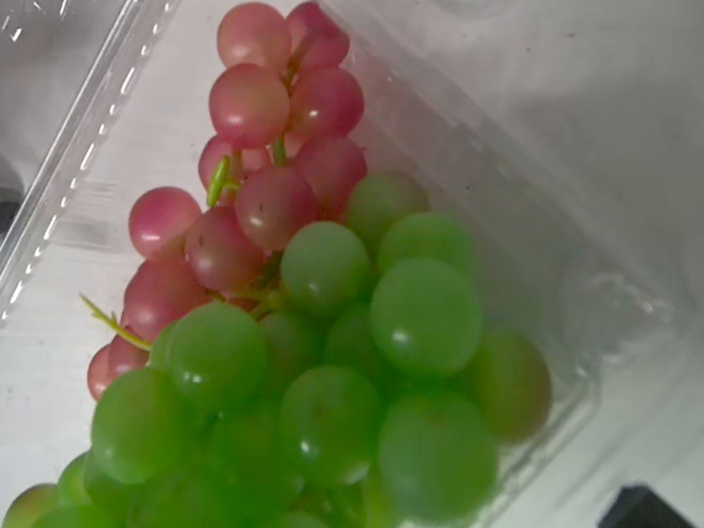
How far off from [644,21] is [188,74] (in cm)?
14.2

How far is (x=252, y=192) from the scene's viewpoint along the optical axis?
13.4 centimetres

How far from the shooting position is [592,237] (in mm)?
143

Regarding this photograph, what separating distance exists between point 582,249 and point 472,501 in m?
0.060

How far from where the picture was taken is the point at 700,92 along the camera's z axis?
0.429ft

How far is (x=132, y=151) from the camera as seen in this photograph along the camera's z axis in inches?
8.92

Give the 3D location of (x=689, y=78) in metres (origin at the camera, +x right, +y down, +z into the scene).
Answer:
(0.068, -0.036, 0.132)

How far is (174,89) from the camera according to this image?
214 millimetres

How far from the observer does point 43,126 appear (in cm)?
25.9

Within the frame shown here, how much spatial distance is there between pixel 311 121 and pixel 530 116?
0.051 meters

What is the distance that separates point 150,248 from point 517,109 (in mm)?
94

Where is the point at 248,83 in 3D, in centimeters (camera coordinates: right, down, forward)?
(-2.4, -3.9, 14.0)

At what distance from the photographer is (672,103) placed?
13.3cm

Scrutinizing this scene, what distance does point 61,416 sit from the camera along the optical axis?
0.248 m
